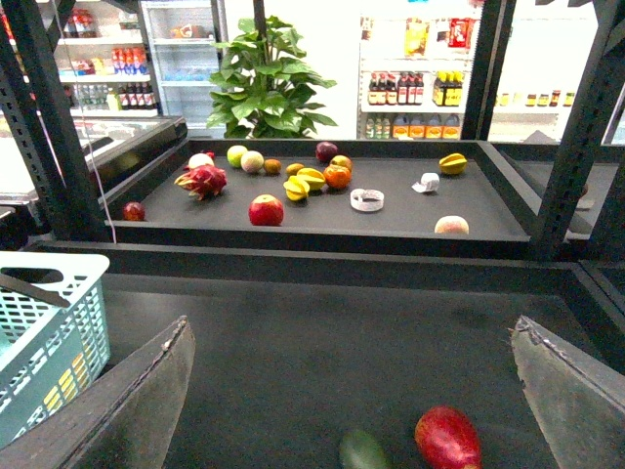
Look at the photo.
the point at <406, 416> vs the point at <47, 369> closest	The point at <47, 369>.
farther from lens, the basket at <49, 332> or the point at <482, 220>	The point at <482, 220>.
depth reading for the point at <272, 218>	1042mm.
lens-to-point at <564, 164> distance	716mm.
distance from the point at <564, 164> to the basket at <49, 332>	868mm.
